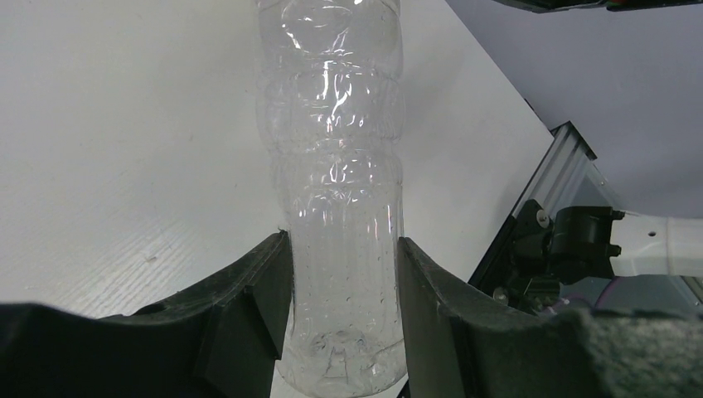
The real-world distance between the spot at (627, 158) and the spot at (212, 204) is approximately seventy-two centimetres.
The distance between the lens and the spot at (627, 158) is sixty-six centimetres.
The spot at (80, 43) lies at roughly thirty-five centimetres from the camera.
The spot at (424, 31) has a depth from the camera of fifty-seven centimetres.
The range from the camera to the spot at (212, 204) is thirty-eight centimetres.
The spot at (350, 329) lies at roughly eighteen centimetres from the camera.
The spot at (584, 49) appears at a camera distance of fifty-eight centimetres.
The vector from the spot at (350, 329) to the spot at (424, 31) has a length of fifty-two centimetres.
